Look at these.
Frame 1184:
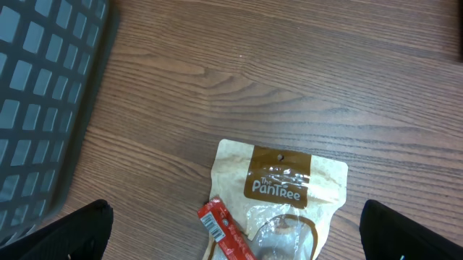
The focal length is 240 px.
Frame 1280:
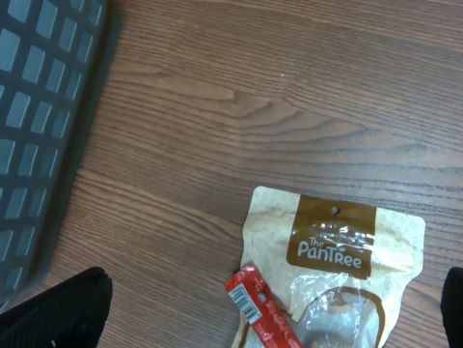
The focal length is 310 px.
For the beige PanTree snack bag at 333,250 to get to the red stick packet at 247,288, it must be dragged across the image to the left.
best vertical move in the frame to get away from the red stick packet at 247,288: up
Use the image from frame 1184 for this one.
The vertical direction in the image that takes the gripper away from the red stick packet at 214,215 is up.
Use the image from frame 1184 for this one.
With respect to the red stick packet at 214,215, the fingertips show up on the right side of the frame.
